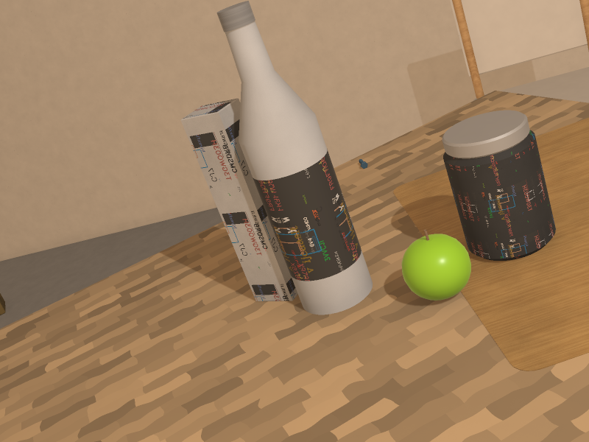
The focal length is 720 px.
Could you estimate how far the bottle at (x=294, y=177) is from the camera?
roughly 654 millimeters
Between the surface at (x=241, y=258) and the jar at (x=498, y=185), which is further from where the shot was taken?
the surface at (x=241, y=258)
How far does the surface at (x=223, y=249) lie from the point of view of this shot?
roughly 952 millimeters
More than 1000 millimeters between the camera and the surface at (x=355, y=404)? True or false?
false
